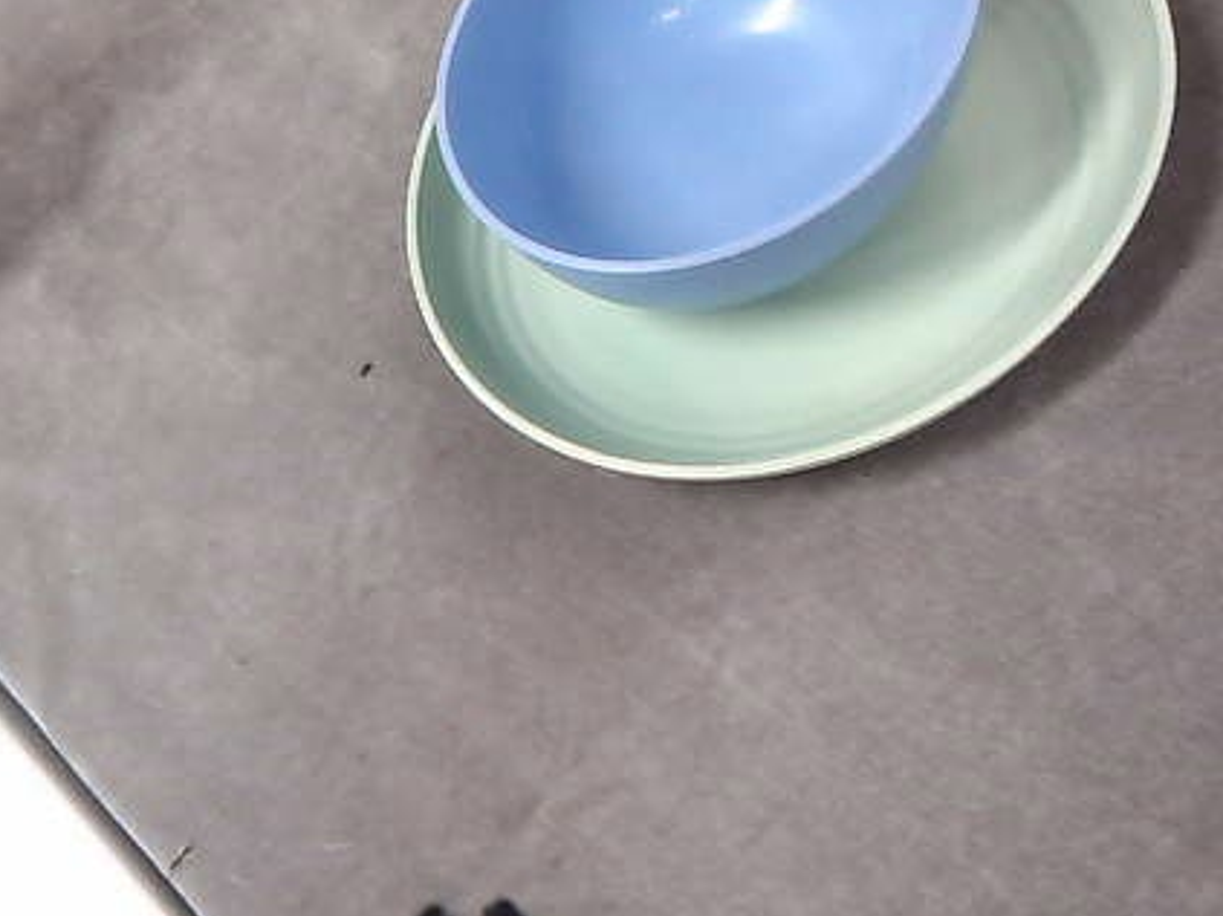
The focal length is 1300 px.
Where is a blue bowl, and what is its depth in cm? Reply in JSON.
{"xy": [680, 119], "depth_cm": 37.5}
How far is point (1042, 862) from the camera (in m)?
0.29
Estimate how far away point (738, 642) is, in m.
0.33
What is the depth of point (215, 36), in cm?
47.7
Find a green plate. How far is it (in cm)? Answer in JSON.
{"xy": [808, 377], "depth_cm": 34.0}
